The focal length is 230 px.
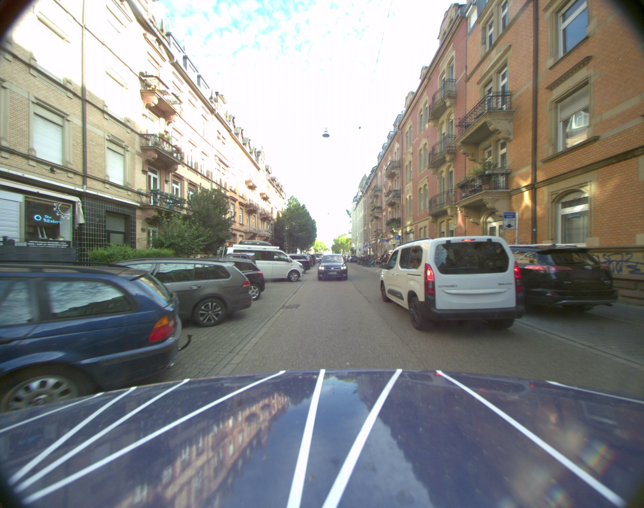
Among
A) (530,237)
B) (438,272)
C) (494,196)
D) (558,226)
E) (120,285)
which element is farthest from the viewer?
(494,196)

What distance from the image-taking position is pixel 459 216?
14.1 meters

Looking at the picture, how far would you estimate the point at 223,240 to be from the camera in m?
17.1

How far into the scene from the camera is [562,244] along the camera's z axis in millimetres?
8247

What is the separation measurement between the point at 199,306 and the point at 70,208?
11.1 m

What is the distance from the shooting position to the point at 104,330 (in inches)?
84.8

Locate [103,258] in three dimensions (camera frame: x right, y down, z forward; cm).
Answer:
(-947, 10, 975)

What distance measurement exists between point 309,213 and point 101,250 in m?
37.5

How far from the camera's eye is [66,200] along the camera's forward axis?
10.0 m

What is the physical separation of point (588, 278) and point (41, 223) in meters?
21.0

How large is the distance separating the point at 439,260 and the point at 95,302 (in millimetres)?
4648

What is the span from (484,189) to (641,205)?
4857 millimetres

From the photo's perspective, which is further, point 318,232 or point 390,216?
point 318,232

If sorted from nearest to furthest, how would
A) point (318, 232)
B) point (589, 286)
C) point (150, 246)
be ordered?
point (589, 286) → point (150, 246) → point (318, 232)

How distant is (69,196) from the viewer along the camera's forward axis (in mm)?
10305

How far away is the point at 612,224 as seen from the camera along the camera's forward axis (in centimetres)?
656

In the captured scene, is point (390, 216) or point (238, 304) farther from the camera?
point (390, 216)

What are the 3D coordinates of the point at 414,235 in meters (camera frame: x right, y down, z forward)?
(9.10, -2.11, 22.61)

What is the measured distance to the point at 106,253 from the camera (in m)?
10.1

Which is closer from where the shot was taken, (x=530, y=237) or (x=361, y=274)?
(x=530, y=237)

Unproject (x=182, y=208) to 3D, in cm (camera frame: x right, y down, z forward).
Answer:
(-1017, -346, 1637)

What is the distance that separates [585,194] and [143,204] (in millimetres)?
20886

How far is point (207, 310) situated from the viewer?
15.7 feet
